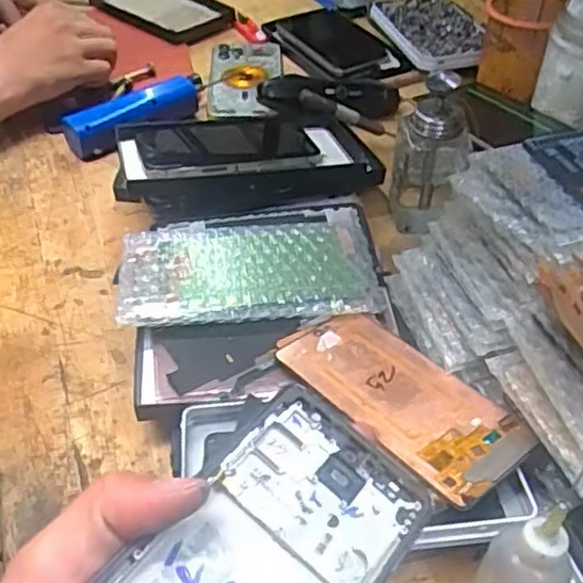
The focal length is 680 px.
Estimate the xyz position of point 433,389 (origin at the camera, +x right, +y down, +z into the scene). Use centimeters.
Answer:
(8.3, 5.7, 39.2)

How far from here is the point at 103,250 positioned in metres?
0.54

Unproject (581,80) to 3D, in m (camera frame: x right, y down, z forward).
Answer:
(0.236, -0.171, 0.562)

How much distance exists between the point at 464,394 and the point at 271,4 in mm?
615

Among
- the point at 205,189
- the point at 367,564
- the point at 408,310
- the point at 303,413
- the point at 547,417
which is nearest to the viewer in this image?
the point at 367,564

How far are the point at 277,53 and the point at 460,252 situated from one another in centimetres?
42.8

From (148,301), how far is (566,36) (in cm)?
39.5

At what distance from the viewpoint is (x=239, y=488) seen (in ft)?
0.79

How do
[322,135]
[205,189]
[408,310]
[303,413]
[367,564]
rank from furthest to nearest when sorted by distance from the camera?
[322,135] > [205,189] > [408,310] > [303,413] > [367,564]

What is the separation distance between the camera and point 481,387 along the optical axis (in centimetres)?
40.1

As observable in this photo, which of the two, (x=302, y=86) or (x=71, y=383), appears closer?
(x=71, y=383)

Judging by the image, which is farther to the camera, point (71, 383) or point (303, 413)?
point (71, 383)

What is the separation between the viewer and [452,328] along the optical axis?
1.315 ft

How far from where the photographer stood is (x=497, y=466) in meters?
0.35

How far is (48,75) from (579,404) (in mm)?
526

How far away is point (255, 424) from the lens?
0.838ft

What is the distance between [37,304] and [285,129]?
0.884ft

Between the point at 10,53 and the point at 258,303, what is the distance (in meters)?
0.34

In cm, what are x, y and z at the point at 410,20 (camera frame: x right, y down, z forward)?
(12.9, -29.2, 75.0)

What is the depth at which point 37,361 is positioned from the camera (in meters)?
0.46

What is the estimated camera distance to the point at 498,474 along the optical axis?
344mm

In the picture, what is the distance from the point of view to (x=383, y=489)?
10.07 inches

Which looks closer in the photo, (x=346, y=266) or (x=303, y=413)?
(x=303, y=413)
